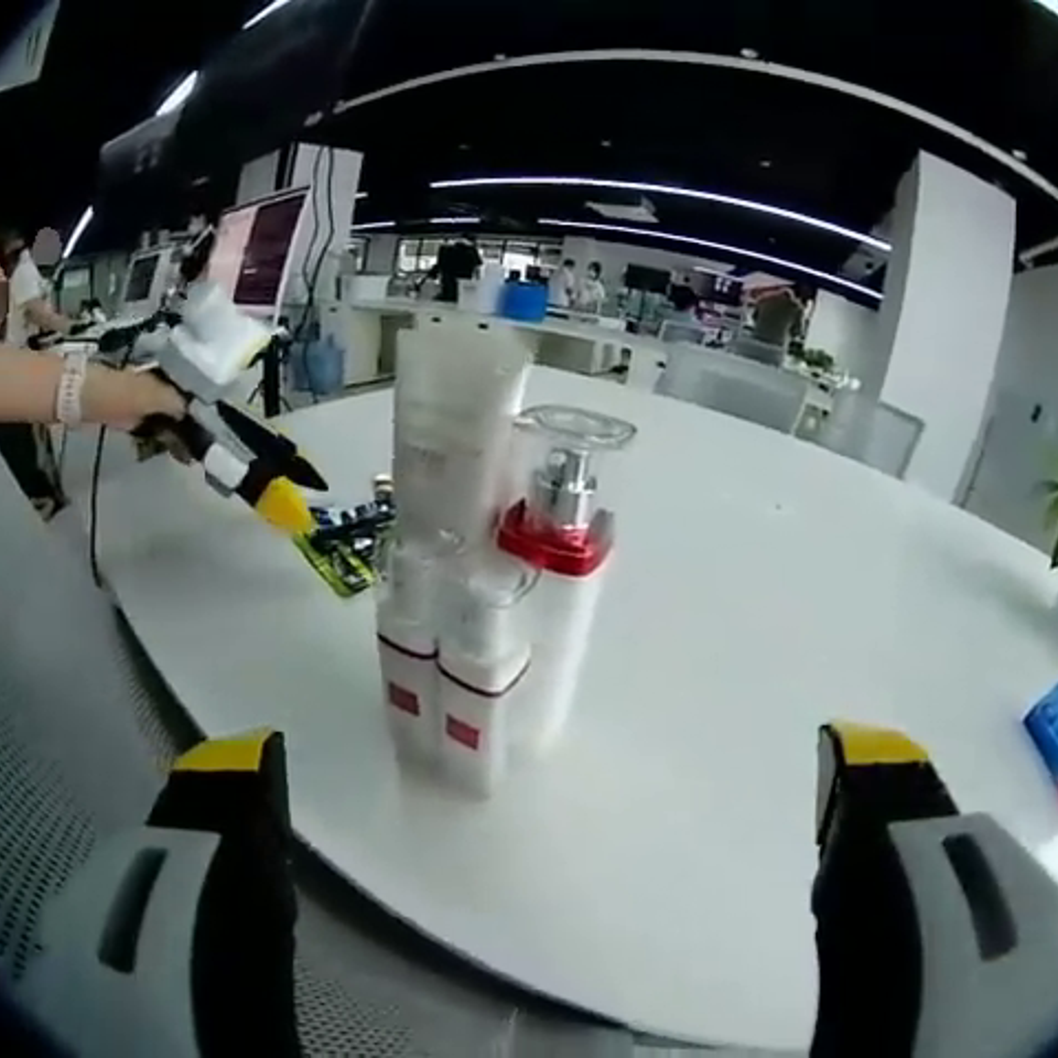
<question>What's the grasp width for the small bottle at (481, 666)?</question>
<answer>The breadth of the small bottle at (481, 666) is about 3.1cm.</answer>
